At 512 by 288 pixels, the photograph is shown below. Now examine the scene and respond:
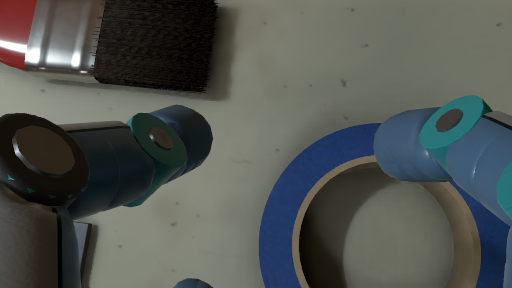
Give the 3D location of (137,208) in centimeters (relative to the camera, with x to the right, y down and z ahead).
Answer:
(-6.1, 3.3, 24.7)

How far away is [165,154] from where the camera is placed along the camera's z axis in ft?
0.296

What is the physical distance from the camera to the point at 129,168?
81 millimetres

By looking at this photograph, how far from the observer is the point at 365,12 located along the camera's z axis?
25.8 cm

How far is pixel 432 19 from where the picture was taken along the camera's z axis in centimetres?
25.5

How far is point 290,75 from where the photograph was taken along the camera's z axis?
0.254 meters

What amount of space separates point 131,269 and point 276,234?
0.262 feet

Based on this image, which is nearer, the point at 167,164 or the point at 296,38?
the point at 167,164

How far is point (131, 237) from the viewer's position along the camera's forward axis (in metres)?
0.245

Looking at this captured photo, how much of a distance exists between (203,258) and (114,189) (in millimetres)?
170

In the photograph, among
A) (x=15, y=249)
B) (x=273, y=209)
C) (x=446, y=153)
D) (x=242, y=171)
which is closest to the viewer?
(x=15, y=249)

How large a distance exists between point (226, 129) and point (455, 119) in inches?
6.76

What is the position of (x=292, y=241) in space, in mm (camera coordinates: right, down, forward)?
(16, 44, 215)

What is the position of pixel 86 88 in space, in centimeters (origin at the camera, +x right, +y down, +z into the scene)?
(-9.2, -3.0, 26.0)

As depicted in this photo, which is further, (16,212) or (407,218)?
(407,218)

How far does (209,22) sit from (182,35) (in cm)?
1.6

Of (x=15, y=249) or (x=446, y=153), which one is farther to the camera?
(x=446, y=153)

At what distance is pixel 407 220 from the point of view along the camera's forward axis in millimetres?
237

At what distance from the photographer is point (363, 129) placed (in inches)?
8.72

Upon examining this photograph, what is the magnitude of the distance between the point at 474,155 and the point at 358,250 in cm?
16.8

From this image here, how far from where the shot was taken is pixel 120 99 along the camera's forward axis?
25.8 cm

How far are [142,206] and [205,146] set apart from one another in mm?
151

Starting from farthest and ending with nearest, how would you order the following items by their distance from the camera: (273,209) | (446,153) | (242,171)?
(242,171) → (273,209) → (446,153)
